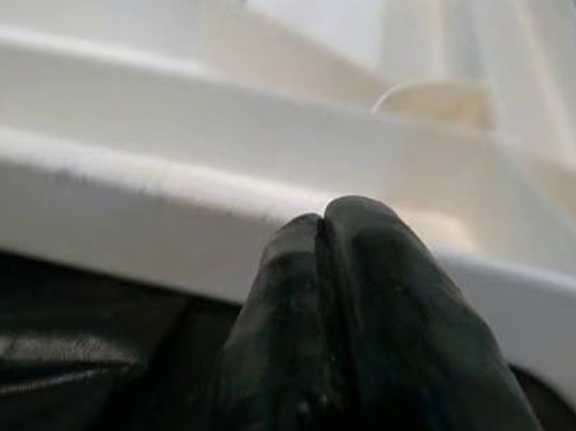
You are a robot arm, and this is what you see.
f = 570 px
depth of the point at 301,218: 9.5 cm
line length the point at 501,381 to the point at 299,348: 2.1 cm
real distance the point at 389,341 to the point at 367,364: 0.3 cm
